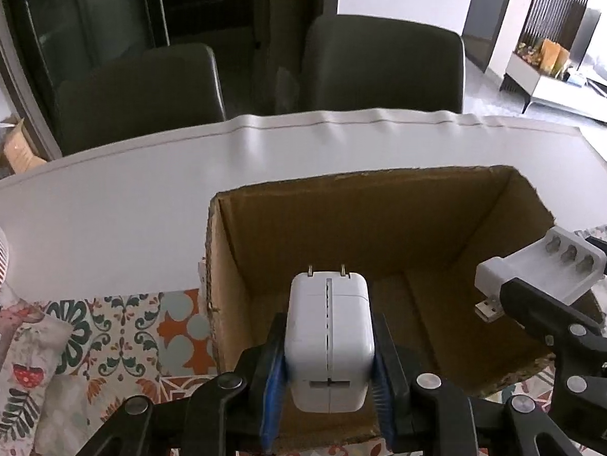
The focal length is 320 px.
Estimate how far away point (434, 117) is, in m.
0.52
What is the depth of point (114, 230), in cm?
34.9
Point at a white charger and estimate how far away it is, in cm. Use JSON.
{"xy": [328, 346], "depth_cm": 9.3}
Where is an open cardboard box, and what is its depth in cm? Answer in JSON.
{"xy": [281, 253], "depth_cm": 24.7}
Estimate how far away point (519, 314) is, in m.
0.12
